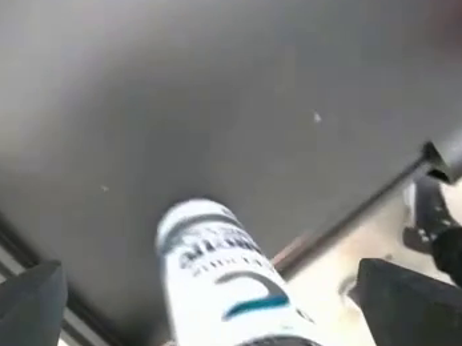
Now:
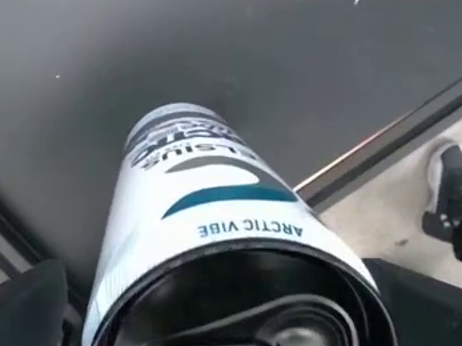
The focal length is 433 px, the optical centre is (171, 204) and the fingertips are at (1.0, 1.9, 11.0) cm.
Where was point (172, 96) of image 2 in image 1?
[188, 189]
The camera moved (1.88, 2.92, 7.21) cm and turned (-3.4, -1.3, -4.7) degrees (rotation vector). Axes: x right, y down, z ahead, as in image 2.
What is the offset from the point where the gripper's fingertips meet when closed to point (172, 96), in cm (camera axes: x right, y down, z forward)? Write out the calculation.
Match in image 1: (188, 189)
Lens distortion: small
With the camera's turn undone = (188, 189) rotated by (3.4, 1.3, 4.7) degrees = (200, 165)
Shift in y = 165 − 96 = 69 px
Pixels from centre = 165 − 204 = -39 px
Depth = (focal length × move down − pixels from centre × move ahead) / shift = (433 × 2.92 − (-39) × 7.21) / 69 = (1264.36 − (-281.19)) / 69 = 1545.55 / 69 = 22.4 cm
Right of the camera = (x − centre x) × depth / focal length = (172 − 171) × 22.4 / 433 = 0.1 cm
Down from the camera = (y − centre y) × depth / focal length = (96 − 204) × 22.4 / 433 = -5.6 cm
Offset = (right, down, depth) − fingertips = (0.1, -5.6, 22.4) − (1.0, 1.9, 11.0) = (-0.9, -7.5, 11.4) cm
Would closing now pinch that exact spot? no
